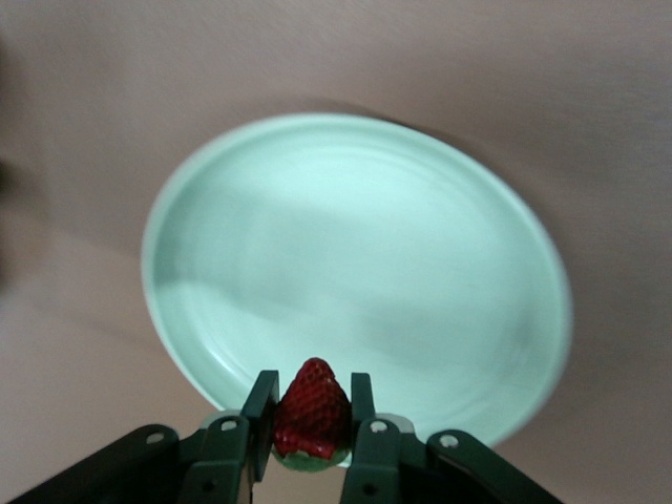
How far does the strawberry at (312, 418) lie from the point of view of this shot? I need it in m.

~0.131 m

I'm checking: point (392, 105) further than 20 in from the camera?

no

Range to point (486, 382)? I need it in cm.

~20.7 cm

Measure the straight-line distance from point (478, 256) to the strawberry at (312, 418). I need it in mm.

~103 mm

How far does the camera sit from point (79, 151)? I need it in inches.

~8.2 in

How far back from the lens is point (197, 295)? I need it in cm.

~22.2 cm

